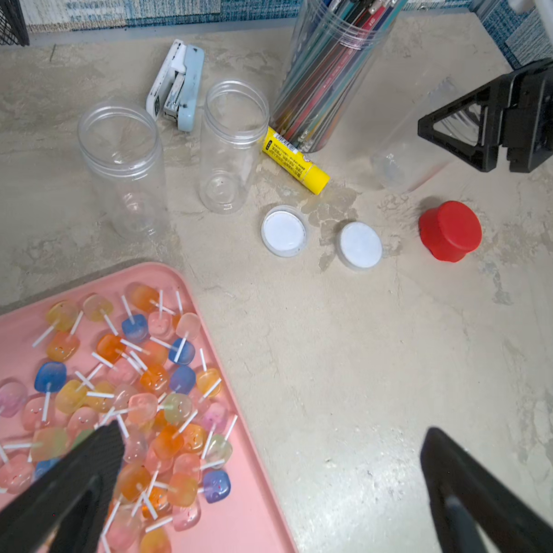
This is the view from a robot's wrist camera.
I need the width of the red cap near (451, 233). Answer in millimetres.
75
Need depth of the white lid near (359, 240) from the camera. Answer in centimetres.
35.6
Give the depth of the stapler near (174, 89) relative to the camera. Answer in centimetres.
33.5
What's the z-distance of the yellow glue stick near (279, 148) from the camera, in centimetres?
35.4
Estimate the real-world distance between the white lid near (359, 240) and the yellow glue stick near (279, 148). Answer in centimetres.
13.4
